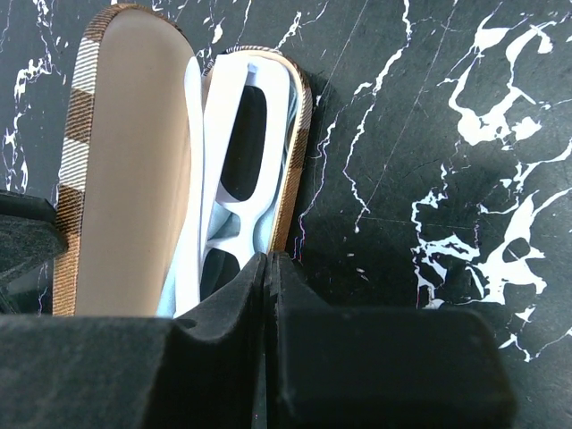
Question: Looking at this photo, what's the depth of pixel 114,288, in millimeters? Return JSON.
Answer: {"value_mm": 142}

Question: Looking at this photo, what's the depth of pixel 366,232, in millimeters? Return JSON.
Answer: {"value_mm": 149}

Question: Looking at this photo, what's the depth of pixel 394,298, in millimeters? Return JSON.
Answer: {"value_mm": 145}

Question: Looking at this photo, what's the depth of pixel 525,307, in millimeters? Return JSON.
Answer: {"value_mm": 122}

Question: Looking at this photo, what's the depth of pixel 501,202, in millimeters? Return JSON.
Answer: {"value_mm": 123}

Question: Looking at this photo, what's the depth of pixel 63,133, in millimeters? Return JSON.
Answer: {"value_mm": 262}

